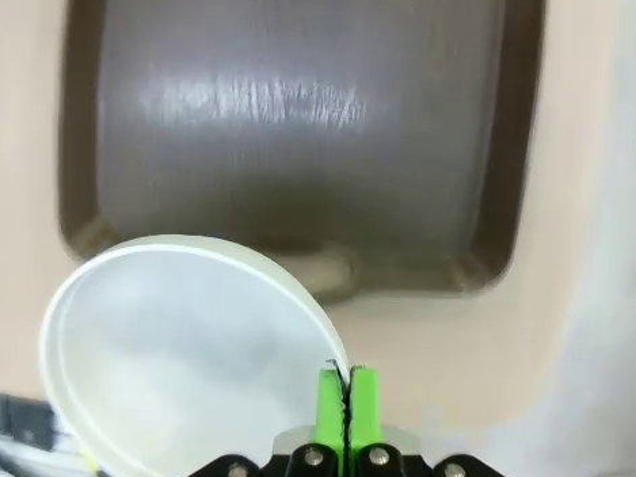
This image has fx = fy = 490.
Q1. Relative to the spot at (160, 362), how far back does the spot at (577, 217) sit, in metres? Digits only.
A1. 0.150

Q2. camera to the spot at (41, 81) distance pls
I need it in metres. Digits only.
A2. 0.279

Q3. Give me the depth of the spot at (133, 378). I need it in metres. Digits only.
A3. 0.171

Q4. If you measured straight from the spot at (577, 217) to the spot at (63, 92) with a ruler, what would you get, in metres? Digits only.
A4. 0.351

